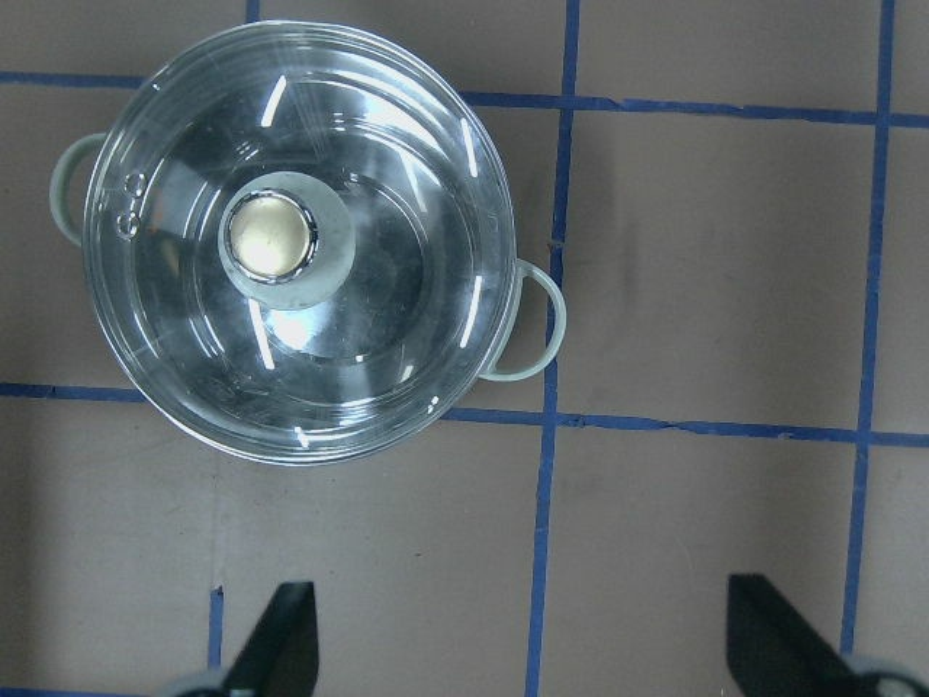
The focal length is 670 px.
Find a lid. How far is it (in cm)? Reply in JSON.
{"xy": [301, 246], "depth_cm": 31.3}
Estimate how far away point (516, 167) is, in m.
0.505
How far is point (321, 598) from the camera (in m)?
0.514
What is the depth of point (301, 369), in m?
0.425
